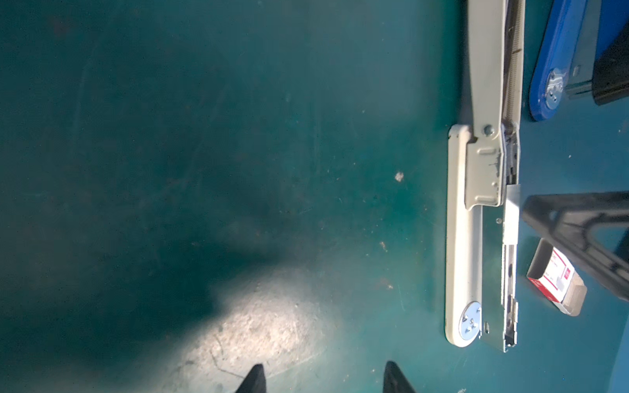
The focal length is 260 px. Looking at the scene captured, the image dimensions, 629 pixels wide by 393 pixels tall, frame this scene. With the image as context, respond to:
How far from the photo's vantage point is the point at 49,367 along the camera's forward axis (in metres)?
0.087

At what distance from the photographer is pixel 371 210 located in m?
0.146

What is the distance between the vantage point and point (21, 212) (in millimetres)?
83

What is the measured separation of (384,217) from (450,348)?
126 mm

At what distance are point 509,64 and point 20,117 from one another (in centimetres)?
20.9

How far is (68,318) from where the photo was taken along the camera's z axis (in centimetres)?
8.9

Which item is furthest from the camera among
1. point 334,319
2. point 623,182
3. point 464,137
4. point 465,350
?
point 623,182

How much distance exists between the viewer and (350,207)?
0.139 meters

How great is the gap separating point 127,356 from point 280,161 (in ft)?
0.304

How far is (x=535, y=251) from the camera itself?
0.791 ft

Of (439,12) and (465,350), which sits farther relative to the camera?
(465,350)

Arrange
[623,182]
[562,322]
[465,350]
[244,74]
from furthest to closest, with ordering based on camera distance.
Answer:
[623,182] > [562,322] > [465,350] > [244,74]

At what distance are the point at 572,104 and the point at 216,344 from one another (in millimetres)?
341

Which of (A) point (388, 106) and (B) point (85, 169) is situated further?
(A) point (388, 106)

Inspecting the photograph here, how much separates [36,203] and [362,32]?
142 millimetres

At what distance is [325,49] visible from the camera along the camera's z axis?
12.6 cm

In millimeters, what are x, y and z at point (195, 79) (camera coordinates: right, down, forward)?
(-44, -40, 103)

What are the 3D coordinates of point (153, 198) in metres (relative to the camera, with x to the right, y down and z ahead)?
(-0.059, 0.001, 0.099)

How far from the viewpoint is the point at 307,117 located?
0.124 m

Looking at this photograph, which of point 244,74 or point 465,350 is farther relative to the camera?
point 465,350

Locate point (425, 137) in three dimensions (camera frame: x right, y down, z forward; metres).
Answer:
(0.067, -0.033, 0.160)

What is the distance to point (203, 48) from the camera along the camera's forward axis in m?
0.104

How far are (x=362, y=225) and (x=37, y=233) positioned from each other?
0.128m
